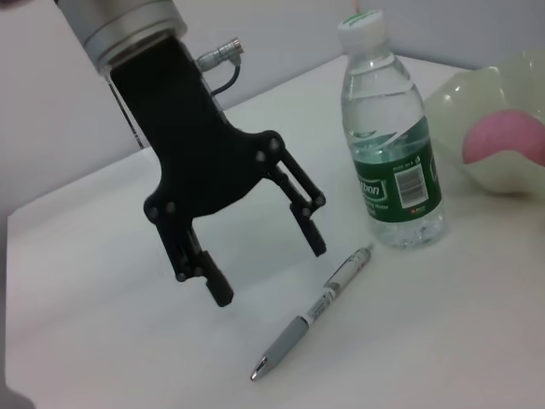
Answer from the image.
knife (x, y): No knife in this image.
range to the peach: 442 mm.
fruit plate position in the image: [542, 184]
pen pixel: [314, 310]
